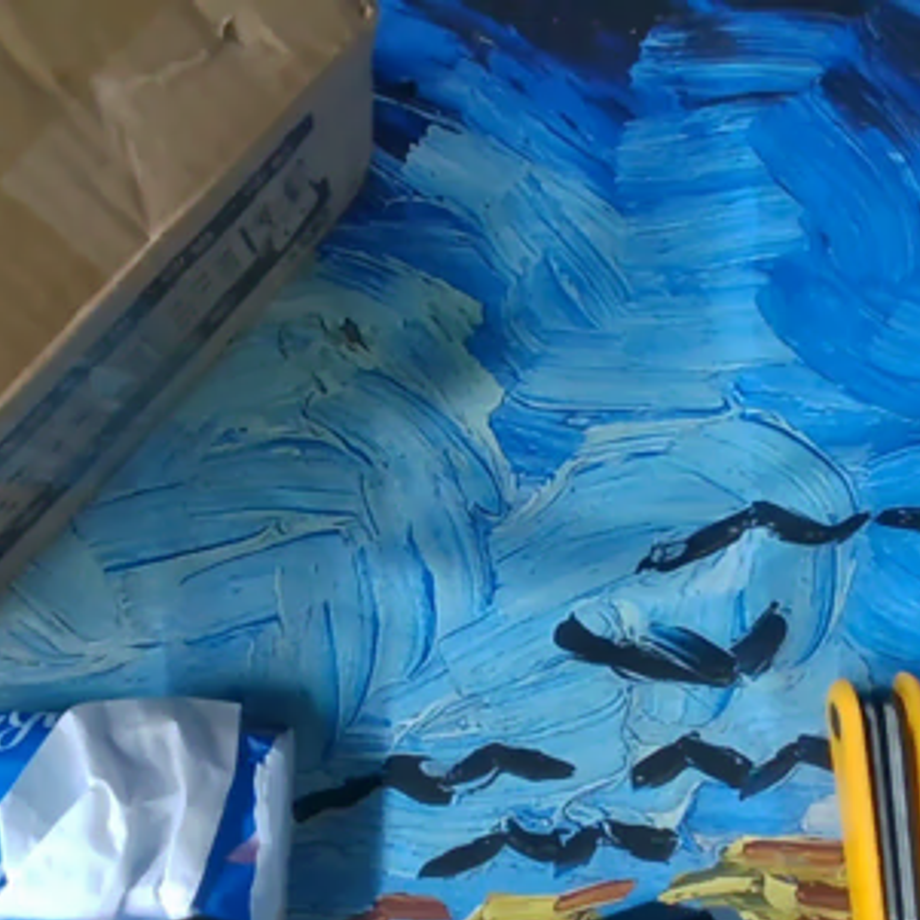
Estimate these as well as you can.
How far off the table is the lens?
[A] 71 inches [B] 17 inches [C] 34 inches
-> B
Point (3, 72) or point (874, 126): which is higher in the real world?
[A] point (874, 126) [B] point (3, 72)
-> B
